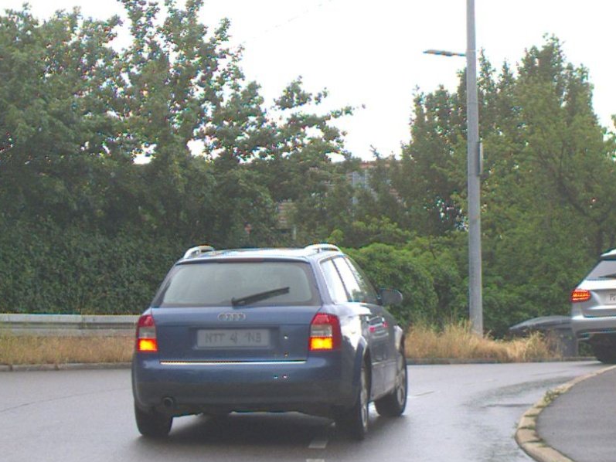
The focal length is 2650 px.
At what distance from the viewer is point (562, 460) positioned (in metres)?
17.8

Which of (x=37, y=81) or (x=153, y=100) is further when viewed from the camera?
(x=153, y=100)

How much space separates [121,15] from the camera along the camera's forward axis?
42.5 meters

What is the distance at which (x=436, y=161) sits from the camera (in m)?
53.9

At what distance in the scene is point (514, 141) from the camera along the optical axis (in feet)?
157

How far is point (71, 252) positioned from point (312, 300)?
21.4 meters

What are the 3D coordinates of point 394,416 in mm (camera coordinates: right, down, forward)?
(718, 1528, 21961)

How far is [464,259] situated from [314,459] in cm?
3003

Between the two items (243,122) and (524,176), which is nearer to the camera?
(243,122)

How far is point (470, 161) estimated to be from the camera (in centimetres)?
5295

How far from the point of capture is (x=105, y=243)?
40439mm

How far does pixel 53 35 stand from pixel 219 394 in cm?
2201

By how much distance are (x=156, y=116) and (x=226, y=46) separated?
435 cm

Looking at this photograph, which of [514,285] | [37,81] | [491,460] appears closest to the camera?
[491,460]

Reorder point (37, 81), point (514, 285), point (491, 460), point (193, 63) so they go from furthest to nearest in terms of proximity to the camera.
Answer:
point (514, 285) > point (193, 63) > point (37, 81) > point (491, 460)

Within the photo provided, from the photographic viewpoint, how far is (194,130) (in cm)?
4406

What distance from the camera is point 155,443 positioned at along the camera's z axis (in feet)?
62.6

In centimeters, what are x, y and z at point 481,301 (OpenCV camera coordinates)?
(309, 126, 4724)

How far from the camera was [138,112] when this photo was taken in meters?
40.1

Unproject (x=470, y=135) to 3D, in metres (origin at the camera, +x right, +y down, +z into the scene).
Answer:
(3.25, -1.90, 53.24)

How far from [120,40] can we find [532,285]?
10042mm

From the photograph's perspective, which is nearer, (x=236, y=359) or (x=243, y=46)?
(x=236, y=359)

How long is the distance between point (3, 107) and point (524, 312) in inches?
483
